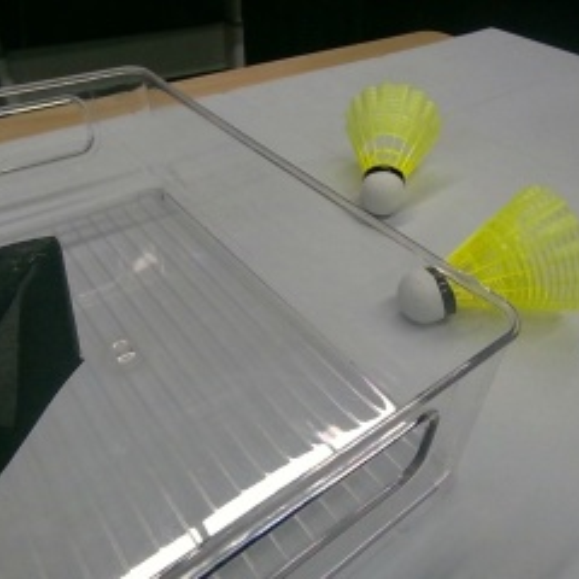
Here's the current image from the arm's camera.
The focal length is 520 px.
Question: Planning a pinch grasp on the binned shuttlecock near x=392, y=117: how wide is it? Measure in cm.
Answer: 5.2 cm.

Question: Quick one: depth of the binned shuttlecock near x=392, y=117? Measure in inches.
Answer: 12.8 in.

